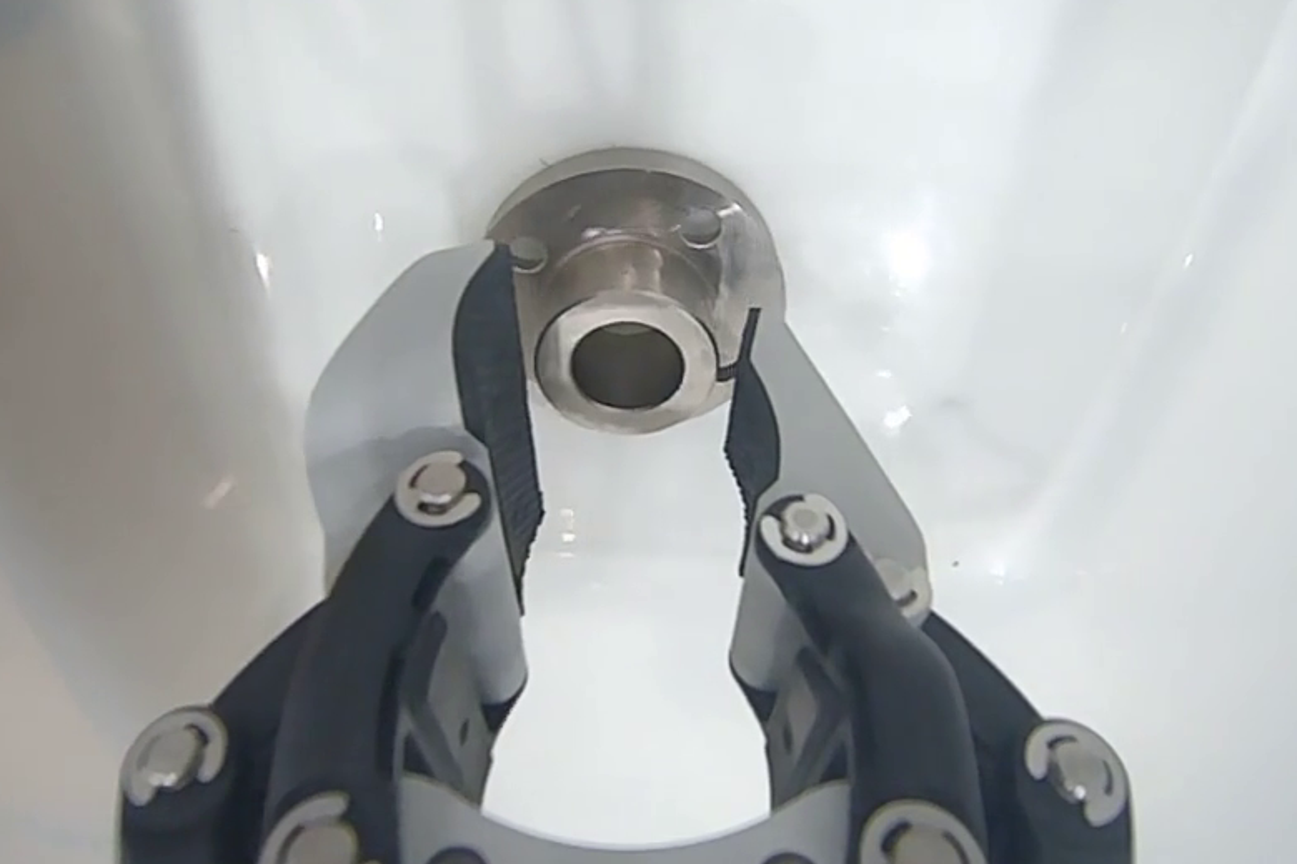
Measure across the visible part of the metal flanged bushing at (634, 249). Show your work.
Real span ≈ 4.6 cm
Edges: (606, 152), (683, 419)
Apparent span = √((683 - 606)² + (419 - 152)²) = 278 px
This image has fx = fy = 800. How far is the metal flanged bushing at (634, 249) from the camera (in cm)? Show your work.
Distance from the camera = focal length · real span / apparent span = 800 · 4.6 / 278 = 13.2 cm
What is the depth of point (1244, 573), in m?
0.200
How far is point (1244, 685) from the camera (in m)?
0.234
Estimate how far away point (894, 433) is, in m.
0.169
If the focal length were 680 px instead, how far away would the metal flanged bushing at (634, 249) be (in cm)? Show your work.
Distance from the camera = focal length · real span / apparent span = 680 · 4.6 / 278 = 11.3 cm
